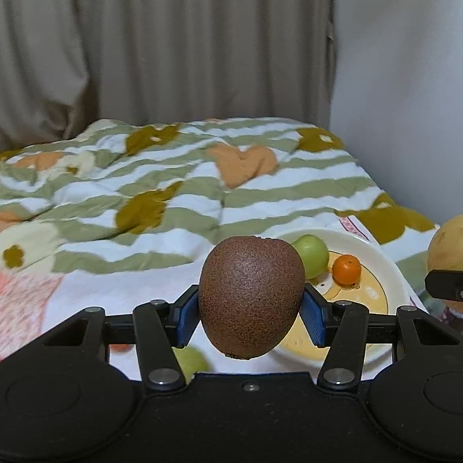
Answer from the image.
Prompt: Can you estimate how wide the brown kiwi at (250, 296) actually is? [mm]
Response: 48 mm.

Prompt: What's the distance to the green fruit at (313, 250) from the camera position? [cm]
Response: 34.2 cm.

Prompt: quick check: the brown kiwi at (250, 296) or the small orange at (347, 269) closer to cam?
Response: The brown kiwi.

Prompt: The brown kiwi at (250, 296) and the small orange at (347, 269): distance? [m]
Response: 0.250 m.

